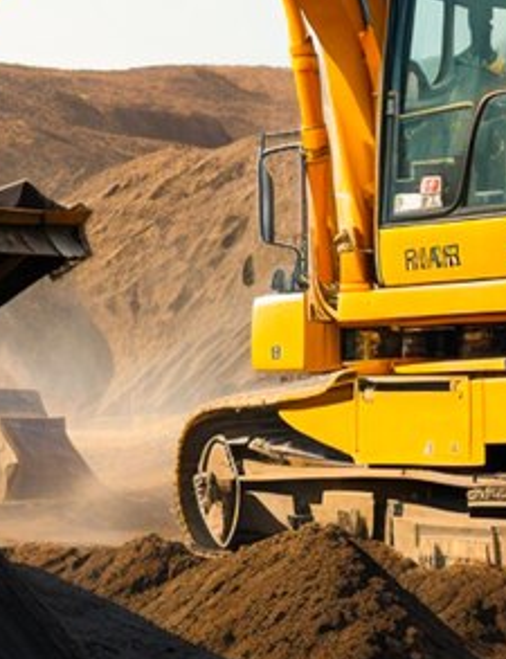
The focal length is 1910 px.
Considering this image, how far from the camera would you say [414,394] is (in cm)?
1181

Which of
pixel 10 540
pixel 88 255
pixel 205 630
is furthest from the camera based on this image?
pixel 10 540

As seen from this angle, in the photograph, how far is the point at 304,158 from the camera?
12.6 m

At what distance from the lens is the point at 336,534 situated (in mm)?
10664

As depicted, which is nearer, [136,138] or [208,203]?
[208,203]

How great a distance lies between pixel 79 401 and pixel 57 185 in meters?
15.7

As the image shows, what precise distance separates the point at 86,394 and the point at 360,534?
28.6 meters

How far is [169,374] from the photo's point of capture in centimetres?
3826

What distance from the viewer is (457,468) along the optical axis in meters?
11.7

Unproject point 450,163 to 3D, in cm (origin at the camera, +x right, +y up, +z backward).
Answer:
(117, 98, -1121)

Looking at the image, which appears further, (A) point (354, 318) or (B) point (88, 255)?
(A) point (354, 318)

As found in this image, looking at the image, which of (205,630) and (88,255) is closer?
(88,255)

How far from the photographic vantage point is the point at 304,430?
42.2 feet

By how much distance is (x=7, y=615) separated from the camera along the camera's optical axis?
6.39 metres

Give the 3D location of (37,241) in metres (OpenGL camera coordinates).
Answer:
(-0.74, 0.30, -6.56)

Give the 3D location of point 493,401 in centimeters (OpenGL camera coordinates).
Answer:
(141, -42, -1118)

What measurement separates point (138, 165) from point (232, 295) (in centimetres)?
845

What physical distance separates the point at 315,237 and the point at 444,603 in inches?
106

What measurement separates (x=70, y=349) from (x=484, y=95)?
31.5m

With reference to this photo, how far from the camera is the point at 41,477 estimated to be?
69.6 ft

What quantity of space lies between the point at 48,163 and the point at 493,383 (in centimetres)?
4699

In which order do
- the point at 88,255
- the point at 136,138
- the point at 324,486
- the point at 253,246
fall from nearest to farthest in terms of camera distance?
the point at 88,255 → the point at 324,486 → the point at 253,246 → the point at 136,138

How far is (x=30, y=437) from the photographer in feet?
70.4
